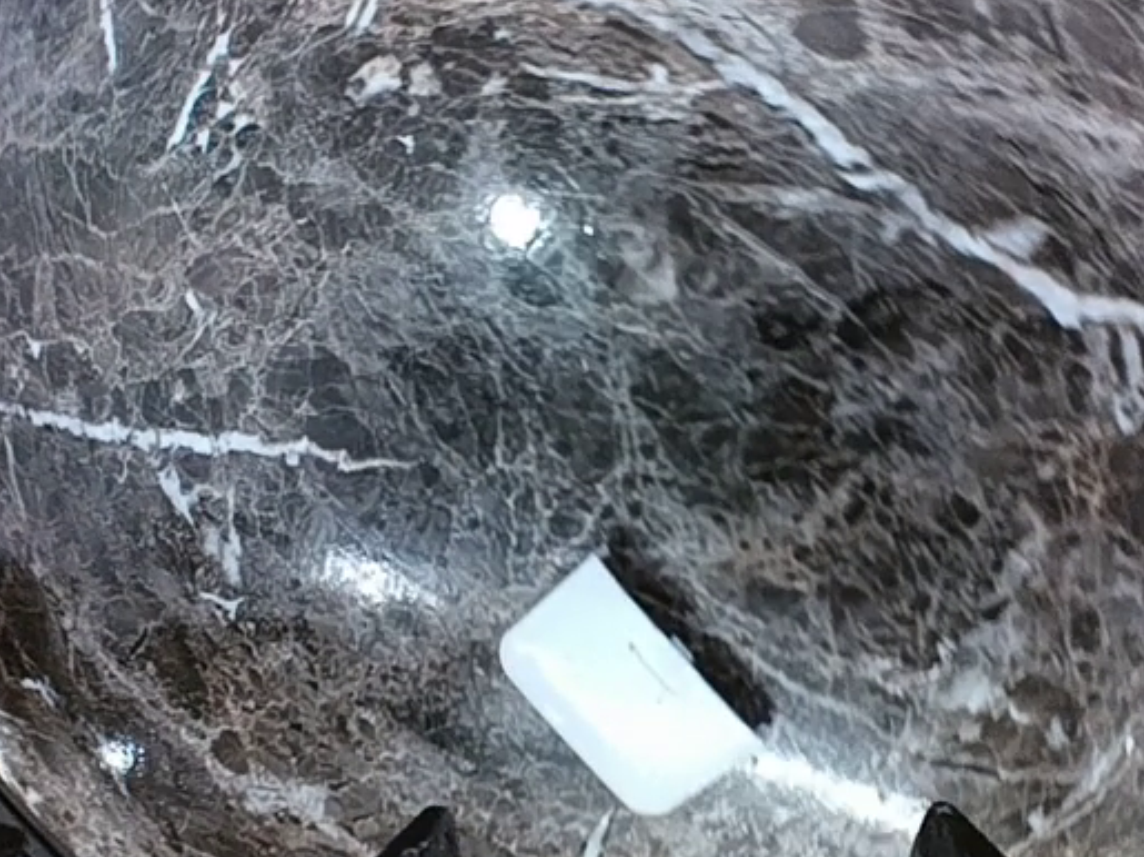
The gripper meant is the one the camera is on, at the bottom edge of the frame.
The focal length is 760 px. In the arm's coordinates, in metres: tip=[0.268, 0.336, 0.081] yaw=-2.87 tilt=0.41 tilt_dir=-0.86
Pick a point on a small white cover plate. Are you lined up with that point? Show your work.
Small white cover plate: at (594, 664)
Spot straight below the gripper: (744, 674)
Offset right in the image: about -0.030 m
Offset up in the image: about 0.004 m
Image right, in the arm's axes = (cos(yaw), sin(yaw)) = (cos(-2.87), sin(-2.87)) = (-0.963, -0.268)
Image up, in the arm's axes = (-sin(yaw), cos(yaw)) = (0.268, -0.963)
Move = offset right * image right + offset up * image up = -0.030 * (-0.963, -0.268) + 0.004 * (0.268, -0.963) = (0.030, 0.004) m
Target = tip + move = (0.268, 0.336) + (0.030, 0.004) = (0.298, 0.340) m
Length of the move = sqrt(0.030^2 + 0.004^2) = 0.030 m
Lined up (within 0.02 m)? 0.030 >= 0.02, so no
